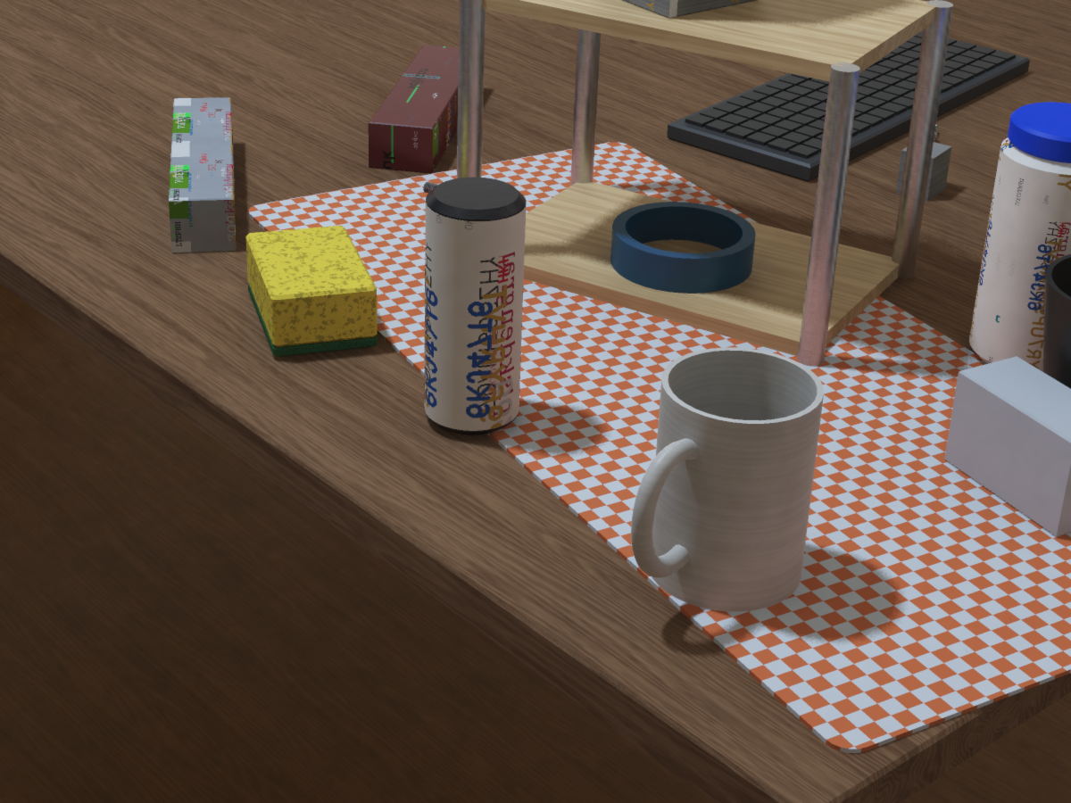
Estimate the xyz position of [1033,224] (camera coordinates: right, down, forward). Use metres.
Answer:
(0.284, -0.101, 1.059)

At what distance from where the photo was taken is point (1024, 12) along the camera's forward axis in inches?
70.26

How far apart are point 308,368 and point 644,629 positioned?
313 mm

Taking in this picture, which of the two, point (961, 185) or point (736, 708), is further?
point (961, 185)

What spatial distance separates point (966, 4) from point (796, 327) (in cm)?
79.4

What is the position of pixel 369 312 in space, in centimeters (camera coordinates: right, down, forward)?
(-9.9, -5.3, 109.9)

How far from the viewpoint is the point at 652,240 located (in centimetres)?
124.0

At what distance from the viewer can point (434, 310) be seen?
99.3 centimetres

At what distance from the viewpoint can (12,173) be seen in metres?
1.339

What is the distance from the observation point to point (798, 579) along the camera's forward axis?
900 mm

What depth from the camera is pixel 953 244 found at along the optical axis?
1284 millimetres

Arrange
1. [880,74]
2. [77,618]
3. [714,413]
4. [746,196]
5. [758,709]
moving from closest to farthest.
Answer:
[758,709] < [714,413] < [746,196] < [880,74] < [77,618]

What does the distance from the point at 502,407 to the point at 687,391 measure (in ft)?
0.492

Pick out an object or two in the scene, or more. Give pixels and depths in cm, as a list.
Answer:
- box [418, 114]: 137.2 cm
- can [473, 304]: 98.0 cm

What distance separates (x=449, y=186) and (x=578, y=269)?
22.6 cm

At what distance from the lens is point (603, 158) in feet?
4.592

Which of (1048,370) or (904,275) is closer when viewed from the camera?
(1048,370)

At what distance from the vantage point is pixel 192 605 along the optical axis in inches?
88.50
